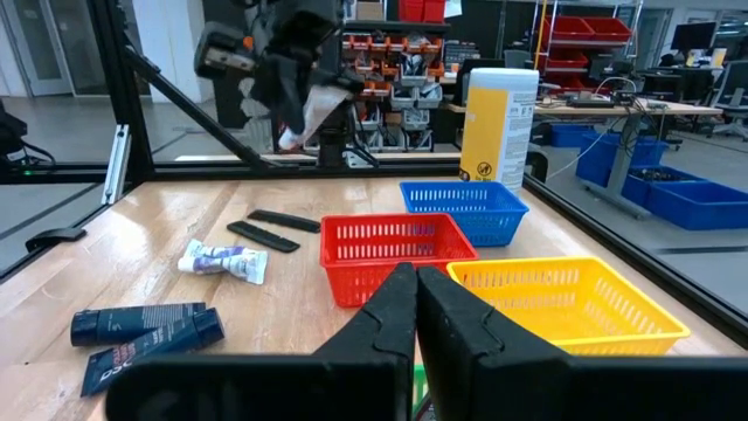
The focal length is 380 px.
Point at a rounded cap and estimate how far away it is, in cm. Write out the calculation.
Position in the image: (84, 322)
Opposite edges: (84, 310), (84, 345)
Size in pixels = 345 − 310 = 35 px
Real size ≈ 3.1 cm
Depth = focal length × real size ÷ size in pixels = 380 × 3.1 ÷ 35 = 33.7 cm
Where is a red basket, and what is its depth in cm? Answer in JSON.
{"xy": [369, 241], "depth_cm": 46.8}
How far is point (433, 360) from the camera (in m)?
0.081
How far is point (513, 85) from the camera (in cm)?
58.9
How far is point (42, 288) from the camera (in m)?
0.414
